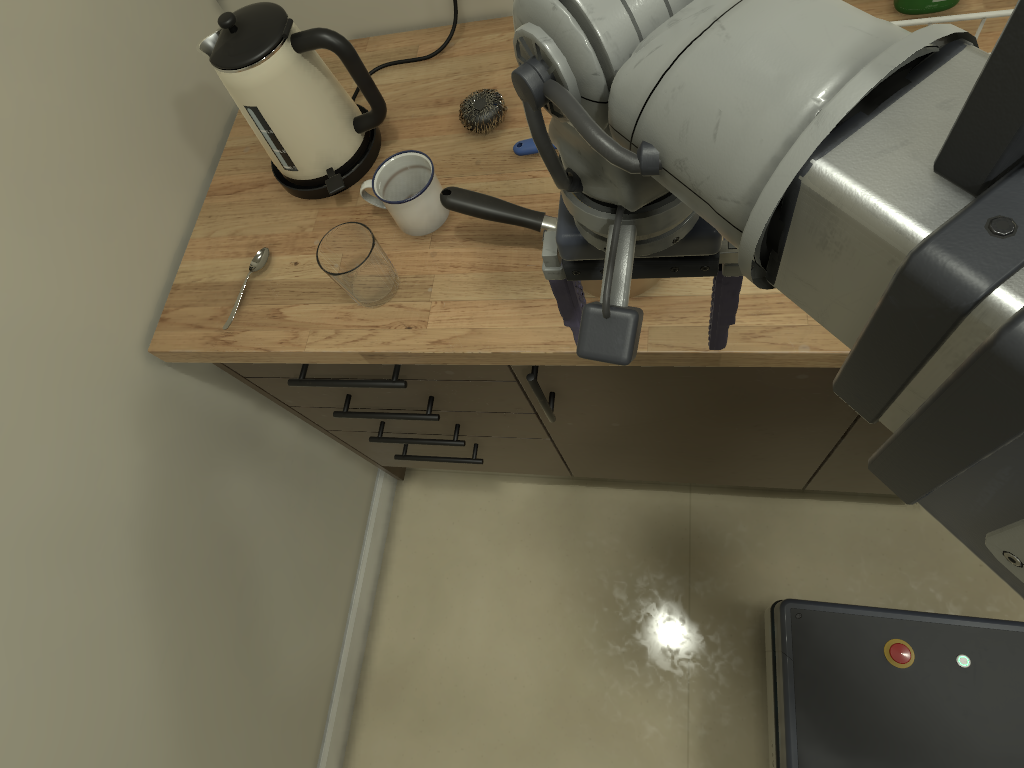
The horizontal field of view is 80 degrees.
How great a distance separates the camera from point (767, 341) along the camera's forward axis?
2.266ft

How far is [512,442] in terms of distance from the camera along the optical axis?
126.1 centimetres

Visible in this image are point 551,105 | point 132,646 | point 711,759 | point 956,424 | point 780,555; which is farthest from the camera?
point 780,555

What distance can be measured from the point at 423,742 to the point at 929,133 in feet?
5.322

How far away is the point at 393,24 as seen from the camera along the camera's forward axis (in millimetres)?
1060

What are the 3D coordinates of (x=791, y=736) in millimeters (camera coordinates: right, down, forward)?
(489, 617, 1075)

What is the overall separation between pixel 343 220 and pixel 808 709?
114.1 cm

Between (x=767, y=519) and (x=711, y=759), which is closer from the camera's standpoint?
(x=711, y=759)

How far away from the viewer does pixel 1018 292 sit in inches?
4.51

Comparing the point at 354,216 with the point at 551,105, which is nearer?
the point at 551,105

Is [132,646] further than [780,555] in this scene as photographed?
No

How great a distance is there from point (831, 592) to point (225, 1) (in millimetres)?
1681

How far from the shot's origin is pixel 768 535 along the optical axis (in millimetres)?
1450

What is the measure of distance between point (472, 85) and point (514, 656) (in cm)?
123.9

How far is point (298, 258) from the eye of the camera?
0.914 m

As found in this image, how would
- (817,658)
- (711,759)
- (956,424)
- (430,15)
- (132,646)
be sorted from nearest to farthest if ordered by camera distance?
1. (956,424)
2. (132,646)
3. (430,15)
4. (817,658)
5. (711,759)

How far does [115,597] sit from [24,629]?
12.8 cm

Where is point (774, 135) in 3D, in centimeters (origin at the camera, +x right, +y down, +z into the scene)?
(6.6, -6.2, 15.3)

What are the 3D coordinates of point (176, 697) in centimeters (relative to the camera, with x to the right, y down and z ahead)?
(-54.5, 50.9, 99.8)

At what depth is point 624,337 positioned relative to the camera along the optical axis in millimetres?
255

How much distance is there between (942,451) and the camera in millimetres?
140

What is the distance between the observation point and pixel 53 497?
0.796 metres

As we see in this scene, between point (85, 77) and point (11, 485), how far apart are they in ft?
1.787
